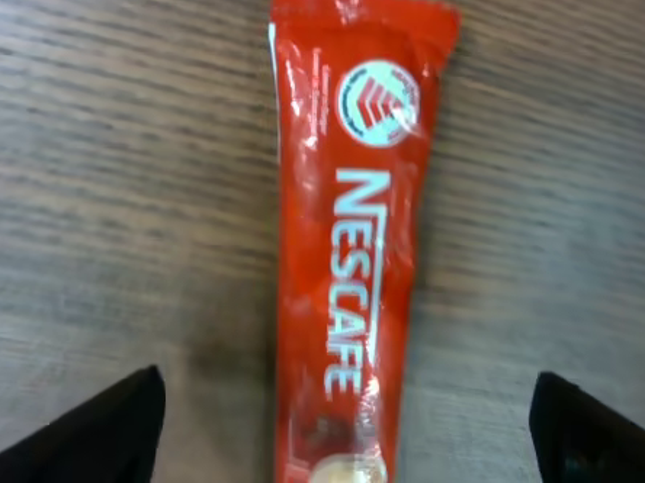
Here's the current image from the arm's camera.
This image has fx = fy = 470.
For the jaws to reach the red Nescafe stick at pixel (352,237), they need to travel 0.0in right, 1.2in up and 0.3in forward.
